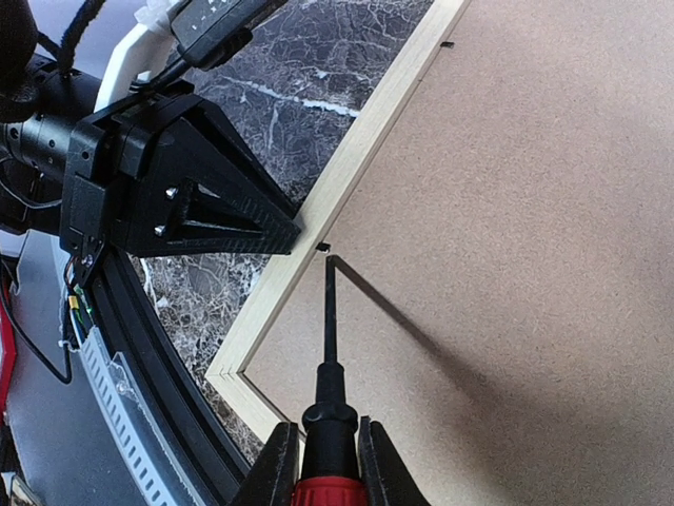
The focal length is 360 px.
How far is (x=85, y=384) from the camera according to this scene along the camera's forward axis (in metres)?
0.293

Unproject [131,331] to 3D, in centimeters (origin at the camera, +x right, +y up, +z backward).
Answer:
(-16.6, -6.6, -27.0)

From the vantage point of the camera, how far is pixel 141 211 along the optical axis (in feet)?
0.478

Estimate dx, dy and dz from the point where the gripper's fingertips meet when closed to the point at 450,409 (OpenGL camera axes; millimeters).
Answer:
(52, -14, -43)

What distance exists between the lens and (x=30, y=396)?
373 millimetres

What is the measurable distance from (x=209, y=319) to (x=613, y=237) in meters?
0.232

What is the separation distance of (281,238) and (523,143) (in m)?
0.123

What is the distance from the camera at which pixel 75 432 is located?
29.2cm

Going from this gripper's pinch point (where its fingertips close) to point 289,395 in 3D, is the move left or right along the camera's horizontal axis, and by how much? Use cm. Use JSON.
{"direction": "left", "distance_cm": 1.9}

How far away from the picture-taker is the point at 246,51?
281 mm

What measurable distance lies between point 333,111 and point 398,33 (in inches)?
2.88

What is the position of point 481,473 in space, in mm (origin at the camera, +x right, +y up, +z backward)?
(64, -91, -121)

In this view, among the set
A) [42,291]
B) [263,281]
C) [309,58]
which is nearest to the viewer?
[263,281]

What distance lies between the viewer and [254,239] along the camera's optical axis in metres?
0.169

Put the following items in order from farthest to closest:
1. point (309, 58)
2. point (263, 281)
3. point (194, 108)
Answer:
point (309, 58), point (263, 281), point (194, 108)

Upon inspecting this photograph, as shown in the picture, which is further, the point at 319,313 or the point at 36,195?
the point at 36,195

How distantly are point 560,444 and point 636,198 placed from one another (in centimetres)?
10.5

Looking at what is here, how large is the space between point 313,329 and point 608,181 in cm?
15.2

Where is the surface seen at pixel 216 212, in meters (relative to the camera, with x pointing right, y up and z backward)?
(-0.055, 0.020, -0.173)

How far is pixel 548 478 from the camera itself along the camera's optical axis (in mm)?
106

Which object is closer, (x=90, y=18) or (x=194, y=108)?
(x=90, y=18)

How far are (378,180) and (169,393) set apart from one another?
0.679 ft

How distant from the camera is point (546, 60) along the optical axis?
5.56 inches

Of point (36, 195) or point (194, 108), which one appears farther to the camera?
point (36, 195)

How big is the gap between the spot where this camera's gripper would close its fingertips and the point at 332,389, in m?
0.014

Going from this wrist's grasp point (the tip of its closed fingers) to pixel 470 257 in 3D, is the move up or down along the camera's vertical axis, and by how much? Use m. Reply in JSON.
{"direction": "up", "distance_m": 0.050}

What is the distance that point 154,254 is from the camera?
6.37 inches
